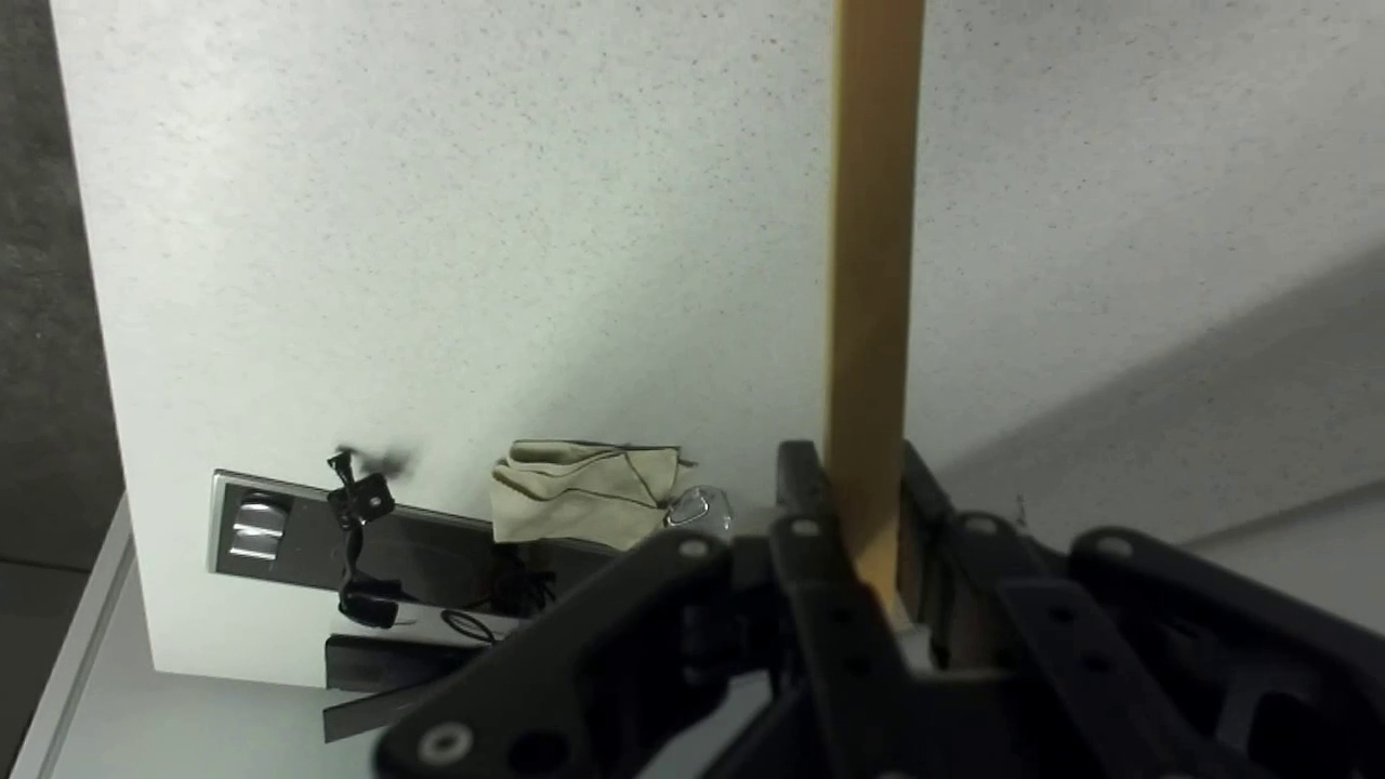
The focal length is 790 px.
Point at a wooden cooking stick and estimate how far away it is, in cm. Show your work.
Location: (871, 250)
Endpoints: (828, 301), (909, 304)
Apparent size = √((909 - 828)² + (304 - 301)²) = 81 px
Actual size ≈ 1.4 cm
Depth = focal length × actual size / apparent size = 790 × 1.4 / 81 = 13.7 cm
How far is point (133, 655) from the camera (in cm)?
151.6
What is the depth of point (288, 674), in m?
1.434
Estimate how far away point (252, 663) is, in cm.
134.1
